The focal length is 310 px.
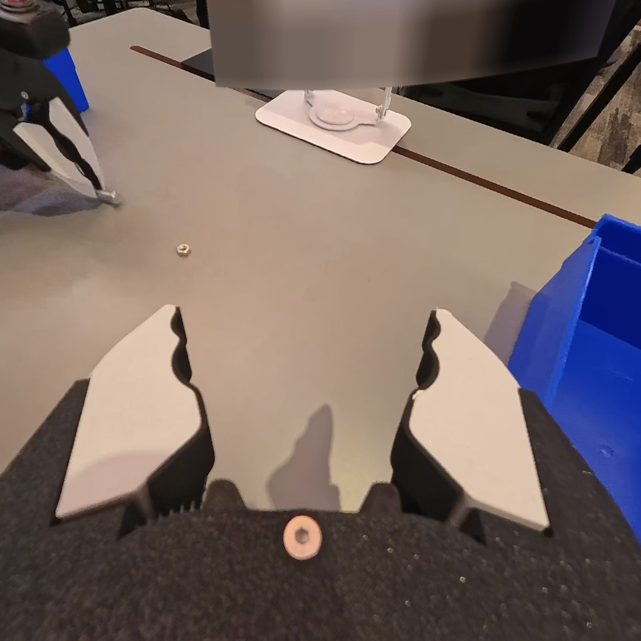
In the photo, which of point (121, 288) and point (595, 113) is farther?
point (595, 113)

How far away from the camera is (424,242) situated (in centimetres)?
38.9

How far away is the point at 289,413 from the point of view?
0.262 meters

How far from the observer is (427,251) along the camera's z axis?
381 millimetres

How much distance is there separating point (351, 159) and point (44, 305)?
1.397 ft

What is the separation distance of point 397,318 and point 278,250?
0.508 ft

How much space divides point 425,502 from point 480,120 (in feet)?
4.292

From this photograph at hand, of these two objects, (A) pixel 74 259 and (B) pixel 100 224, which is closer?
(A) pixel 74 259

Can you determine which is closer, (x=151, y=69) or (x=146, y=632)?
(x=146, y=632)

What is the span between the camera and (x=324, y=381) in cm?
28.0

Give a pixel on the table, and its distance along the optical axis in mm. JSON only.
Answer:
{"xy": [295, 204], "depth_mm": 403}

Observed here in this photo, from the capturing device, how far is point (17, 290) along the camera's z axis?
295 millimetres

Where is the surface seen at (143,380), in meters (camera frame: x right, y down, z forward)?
(-0.048, 0.016, 0.080)

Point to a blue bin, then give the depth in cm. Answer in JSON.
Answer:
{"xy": [612, 335], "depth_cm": 33.7}

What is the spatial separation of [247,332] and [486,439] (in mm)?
253

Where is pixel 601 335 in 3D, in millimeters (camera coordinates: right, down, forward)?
(292, 16, 337)

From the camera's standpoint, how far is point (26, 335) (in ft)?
0.892

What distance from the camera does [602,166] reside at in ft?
1.695

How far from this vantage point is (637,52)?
1328mm
